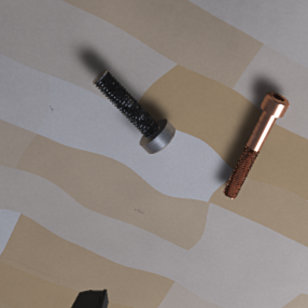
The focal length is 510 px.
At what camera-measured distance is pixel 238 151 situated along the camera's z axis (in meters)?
0.165

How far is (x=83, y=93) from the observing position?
0.160 meters

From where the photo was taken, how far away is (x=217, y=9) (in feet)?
0.470

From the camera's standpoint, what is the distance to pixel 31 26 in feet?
0.494

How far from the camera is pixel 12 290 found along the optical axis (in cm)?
20.3

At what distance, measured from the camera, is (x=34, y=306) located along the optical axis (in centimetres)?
20.7

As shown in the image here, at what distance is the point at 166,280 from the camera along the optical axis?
0.643ft
